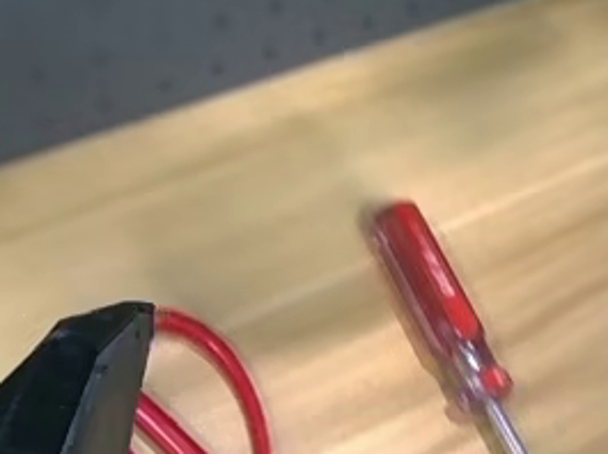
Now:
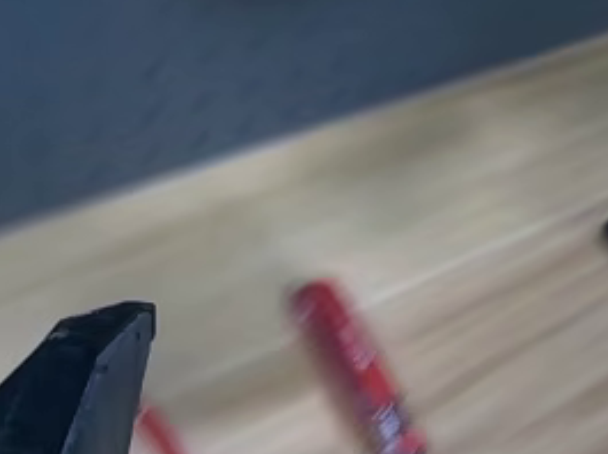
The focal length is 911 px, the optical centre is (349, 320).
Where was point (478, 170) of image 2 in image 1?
[566, 87]
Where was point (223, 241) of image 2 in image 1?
[295, 158]
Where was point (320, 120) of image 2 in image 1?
[399, 28]
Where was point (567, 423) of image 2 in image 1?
out of view
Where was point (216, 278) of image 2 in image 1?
[288, 197]
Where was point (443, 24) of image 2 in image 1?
out of view
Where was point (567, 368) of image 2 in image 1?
out of view
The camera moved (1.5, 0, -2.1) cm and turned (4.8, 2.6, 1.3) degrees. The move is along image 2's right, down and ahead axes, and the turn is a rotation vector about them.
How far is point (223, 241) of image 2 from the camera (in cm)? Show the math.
Match in image 1: (295, 158)
Lens distortion: small
With the camera's turn undone = (295, 158) rotated by (-4.8, -2.6, -1.3) degrees = (251, 237)
Shift in x = 251 - 223 = 28 px
Pixels from centre = 251 - 349 = -98 px
Depth = (focal length * move right - pixels from centre * move ahead) / shift = (911 * 1.5 - (-98) * (-2.1)) / 28 = (1366.5 - 205.8) / 28 = 1160.7 / 28 = 41.5 cm
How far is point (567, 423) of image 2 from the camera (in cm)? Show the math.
Match in image 1: out of view, so can't triangulate
Depth by eye ≈ 36.6 cm
